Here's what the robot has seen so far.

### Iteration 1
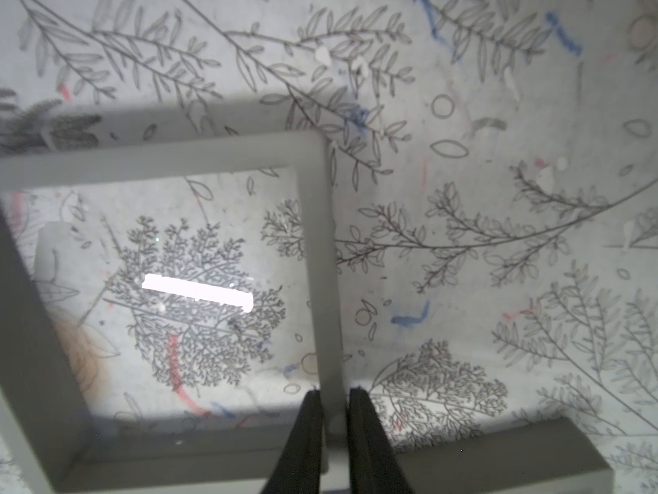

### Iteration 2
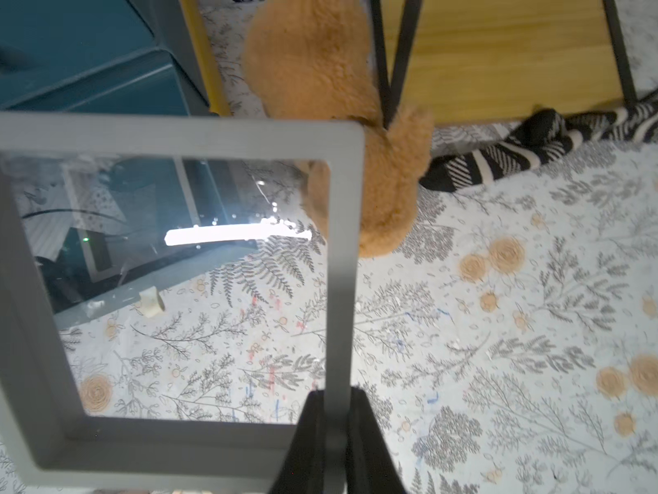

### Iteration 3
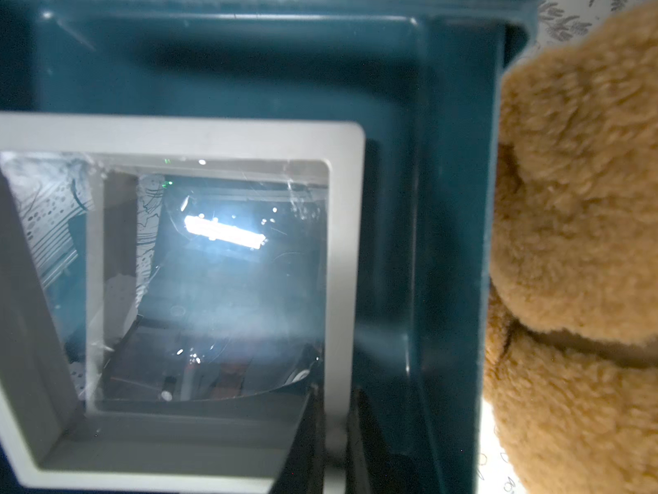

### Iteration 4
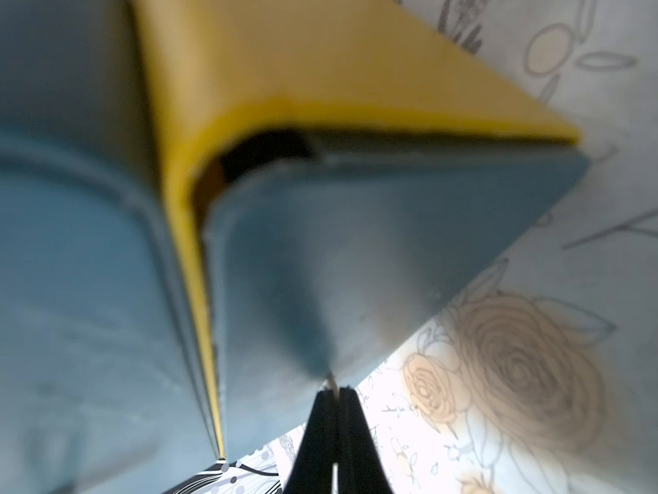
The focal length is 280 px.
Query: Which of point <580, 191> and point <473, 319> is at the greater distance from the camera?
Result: I think point <473, 319>.
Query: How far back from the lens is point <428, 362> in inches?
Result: I'd estimate 4.3 inches.
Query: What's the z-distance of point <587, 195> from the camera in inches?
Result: Estimated at 2.3 inches.
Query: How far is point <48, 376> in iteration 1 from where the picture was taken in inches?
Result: About 3.9 inches.
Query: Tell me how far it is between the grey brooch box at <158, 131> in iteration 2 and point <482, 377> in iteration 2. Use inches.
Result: About 13.8 inches apart.
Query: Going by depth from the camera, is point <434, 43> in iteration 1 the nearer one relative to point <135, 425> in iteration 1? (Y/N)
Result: Y
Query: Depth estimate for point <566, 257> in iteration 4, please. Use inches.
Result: Roughly 2.5 inches from the viewpoint.
